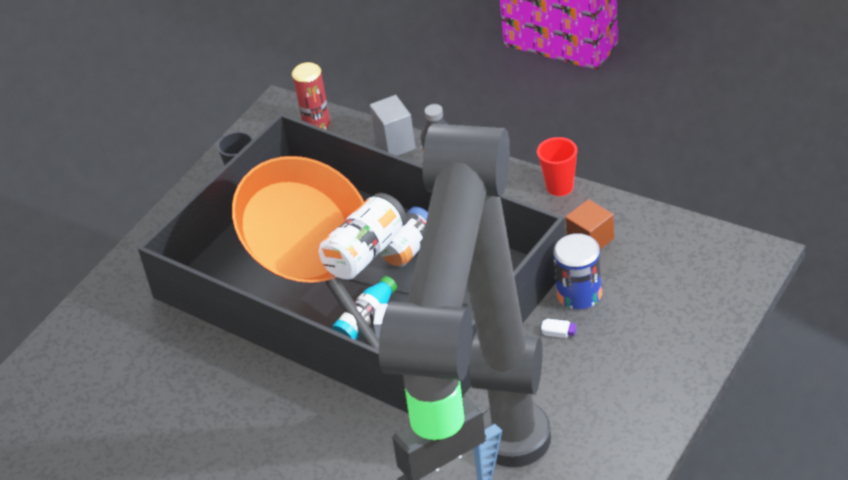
Query: i need the depth for the jar at 362,236
Answer in feet. Round it.
Result: 9
Query: How far back from the lens is the spot at pixel 312,149? Answer in feet. Round it.
Result: 10
Query: Looking at this photo, what's the depth of the cube at 591,223? Answer in feet. Round it.
Result: 9
Query: quick check: the spot at pixel 61,175 or the can at 577,271 closer to cam?
Result: can at 577,271
Query: By what amount is the spot at pixel 649,182 deeper than the cup at 558,165? Answer in feet. Round it.
Result: 3
Query: Could you estimate how far the spot at pixel 189,278 is from the camera? Answer in feet. Round it.
Result: 9
Query: Between the can at 577,271 and the cup at 558,165, how far is it? Answer in feet. Round it.
Result: 1
Query: Quick check: how far is the spot at pixel 649,182 from the spot at pixel 376,256? Answer in feet. Round it.
Result: 4
